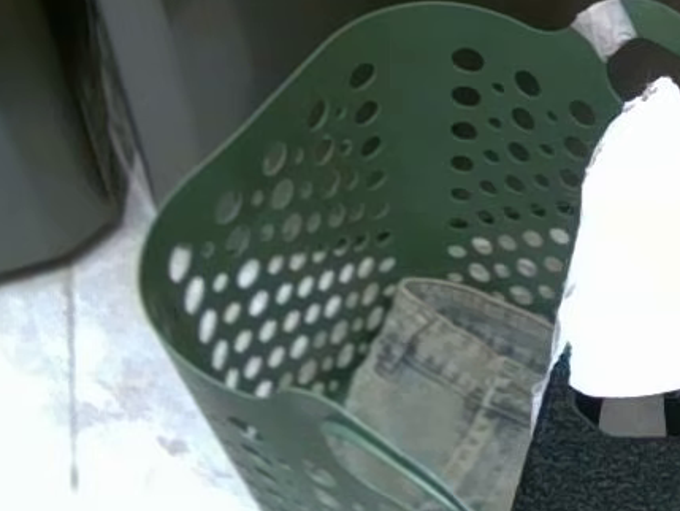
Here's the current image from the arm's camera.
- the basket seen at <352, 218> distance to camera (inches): 27.9
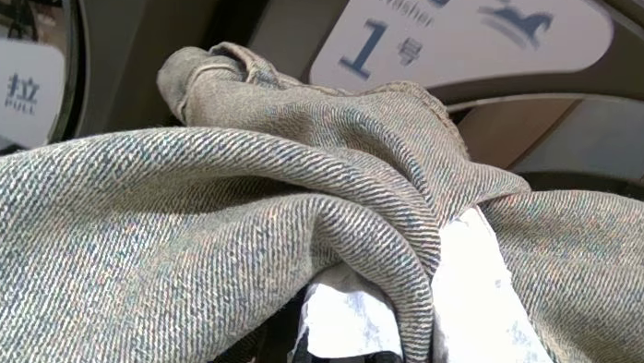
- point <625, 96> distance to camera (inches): 15.0
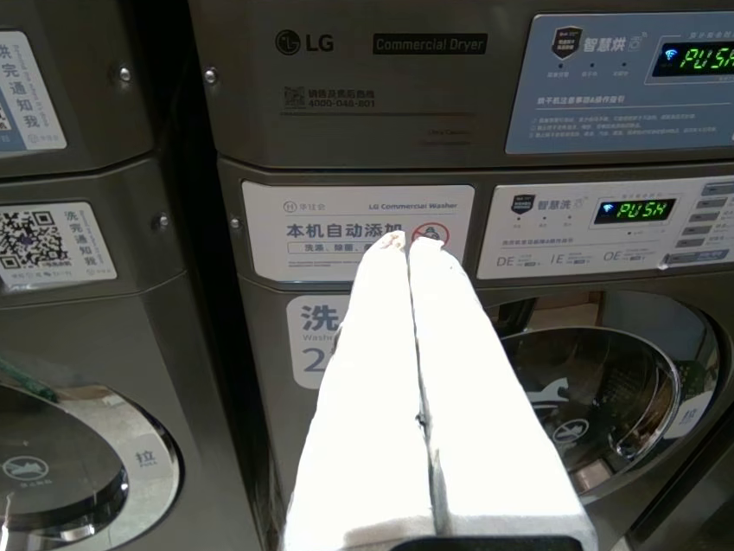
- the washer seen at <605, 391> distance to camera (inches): 29.7
